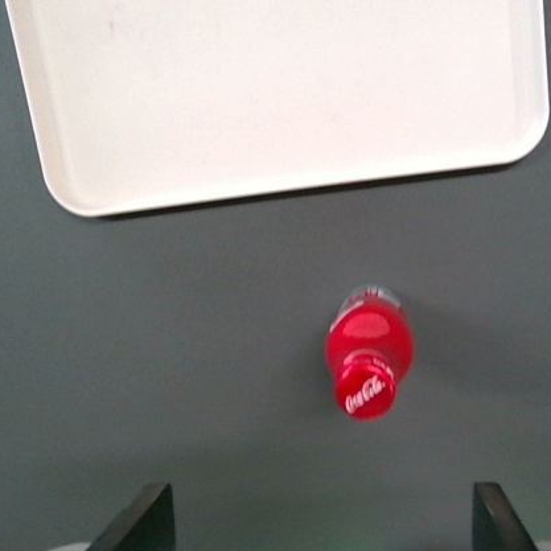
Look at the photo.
[request] Tell me: right or left, which direction moves the gripper away from the tray located at (180,102)? Format: JSON
[reply] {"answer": "right"}
[request] Can you tell me if the tray located at (180,102) is right or left of the bottle in this shot? Format: JSON
[reply] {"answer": "left"}
[request] Which vertical direction in the image is the bottle from the tray located at (180,102)? Answer up or down. Format: JSON
[reply] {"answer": "down"}
[request] quick depth q: does the tray located at (180,102) need to go farther from the cam or closer to the cam to get to the bottle? Format: JSON
[reply] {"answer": "closer"}
